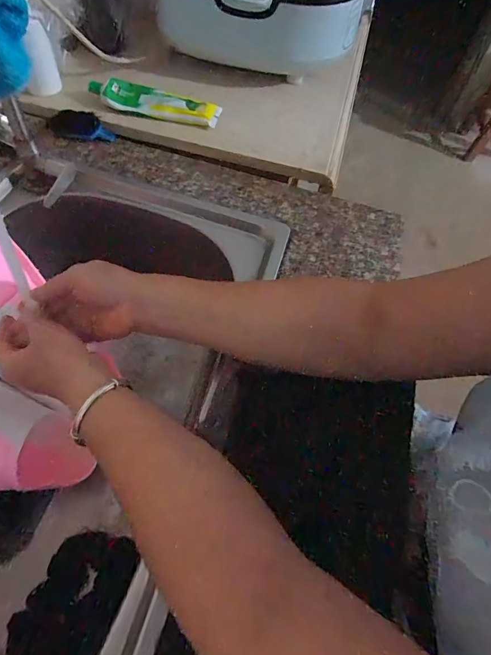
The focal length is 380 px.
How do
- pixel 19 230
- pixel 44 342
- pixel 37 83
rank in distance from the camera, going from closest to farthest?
pixel 44 342 → pixel 19 230 → pixel 37 83

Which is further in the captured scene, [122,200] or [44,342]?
[122,200]

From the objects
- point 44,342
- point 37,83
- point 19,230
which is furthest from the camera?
point 37,83

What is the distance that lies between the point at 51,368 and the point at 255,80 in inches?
21.19

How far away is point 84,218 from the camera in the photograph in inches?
18.08

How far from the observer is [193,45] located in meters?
0.54

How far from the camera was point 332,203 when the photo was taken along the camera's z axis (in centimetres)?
48.8

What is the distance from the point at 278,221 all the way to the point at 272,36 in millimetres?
300

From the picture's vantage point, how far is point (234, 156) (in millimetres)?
495

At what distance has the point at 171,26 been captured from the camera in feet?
1.71

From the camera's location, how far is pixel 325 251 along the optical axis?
45.2cm

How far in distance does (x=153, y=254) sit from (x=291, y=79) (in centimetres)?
38.6

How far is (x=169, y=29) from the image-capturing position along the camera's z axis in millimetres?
524

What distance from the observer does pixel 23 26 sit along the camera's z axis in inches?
9.56

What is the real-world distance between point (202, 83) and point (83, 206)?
0.30 m

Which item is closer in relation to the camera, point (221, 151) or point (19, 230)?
point (19, 230)

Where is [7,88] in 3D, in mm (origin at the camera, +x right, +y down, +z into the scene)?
(-200, -200, 266)

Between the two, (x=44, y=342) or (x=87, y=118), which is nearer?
(x=44, y=342)

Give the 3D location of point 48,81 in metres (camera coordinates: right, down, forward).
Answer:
(-0.302, -0.377, 0.492)

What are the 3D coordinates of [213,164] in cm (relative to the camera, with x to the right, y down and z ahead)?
(-4.8, -23.4, 49.8)

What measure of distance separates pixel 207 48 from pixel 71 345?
1.688ft

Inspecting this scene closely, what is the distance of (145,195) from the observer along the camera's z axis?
0.46 meters

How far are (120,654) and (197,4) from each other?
28.14 inches
